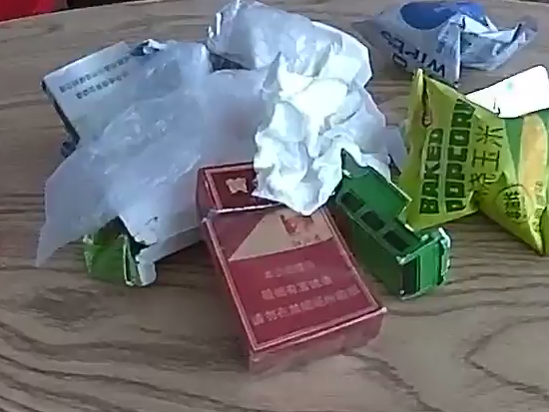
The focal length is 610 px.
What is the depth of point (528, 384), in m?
0.236
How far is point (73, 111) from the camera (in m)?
0.307
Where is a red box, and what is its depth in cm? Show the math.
Position in the image: (301, 297)
Edges: (222, 277), (340, 237)
Size in pixels = sqrt((340 - 222)**2 + (277 - 237)**2) = 125 px
Actual size ~ 5.2 cm
Distance = focal length * actual size / size in pixels = 610 * 5.2 / 125 = 25.4 cm
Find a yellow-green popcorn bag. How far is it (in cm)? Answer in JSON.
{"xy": [473, 158], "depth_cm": 27.1}
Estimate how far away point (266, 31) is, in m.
0.311
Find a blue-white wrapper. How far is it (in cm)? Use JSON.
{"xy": [439, 37], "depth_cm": 36.7}
